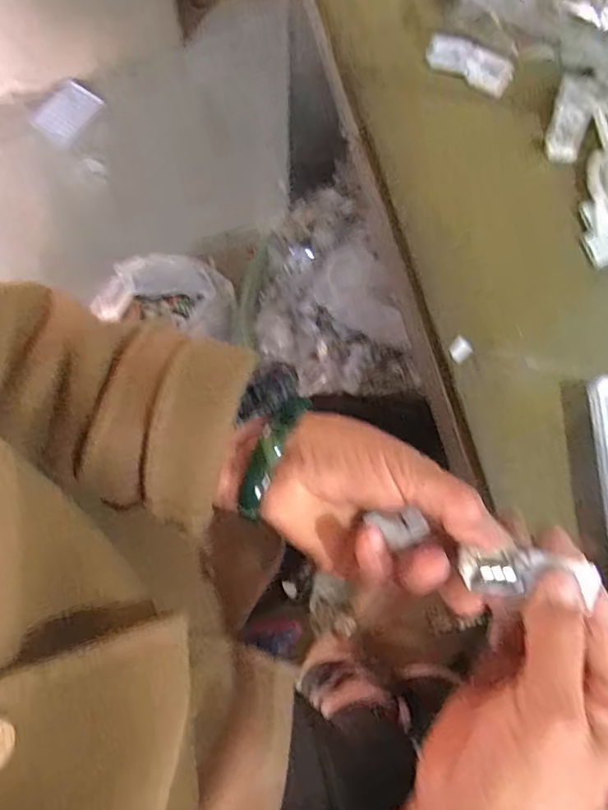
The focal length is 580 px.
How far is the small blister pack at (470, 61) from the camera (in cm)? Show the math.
Edges: (428, 43), (511, 81)
Real size ≈ 6.2 cm
Apparent size = √((511 - 428)² + (81 - 43)²) = 91 px
Depth = focal length × real size / apparent size = 580 × 6.2 / 91 = 39.5 cm
